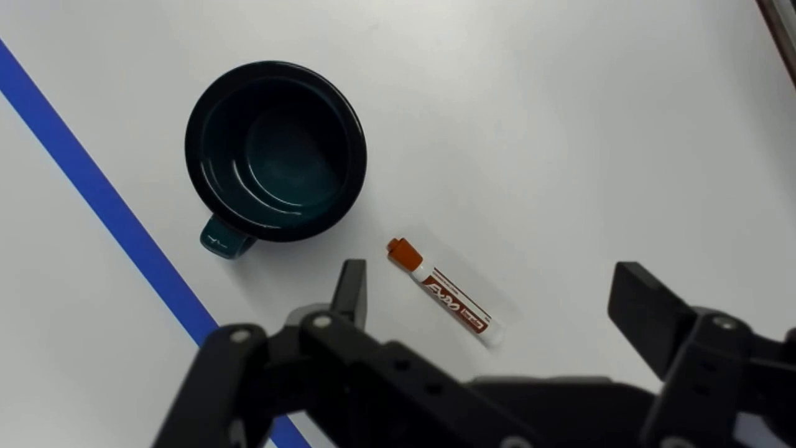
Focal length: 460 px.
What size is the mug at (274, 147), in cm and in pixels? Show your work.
Real size ≈ 10.2 cm
Edges: (259, 62), (291, 241)
Size in the image = √((291 - 259)² + (241 - 62)²) = 182 px
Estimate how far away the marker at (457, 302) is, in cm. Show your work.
Real size ≈ 12.7 cm
Edges: (389, 242), (501, 341)
Size in the image = √((501 - 389)² + (341 - 242)²) = 149 px
Distance from the camera = focal length × real size / size in the image = 460 × 12.7 / 149 = 39.2 cm
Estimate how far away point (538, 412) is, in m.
0.087
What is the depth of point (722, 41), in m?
0.356
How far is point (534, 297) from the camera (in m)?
0.382
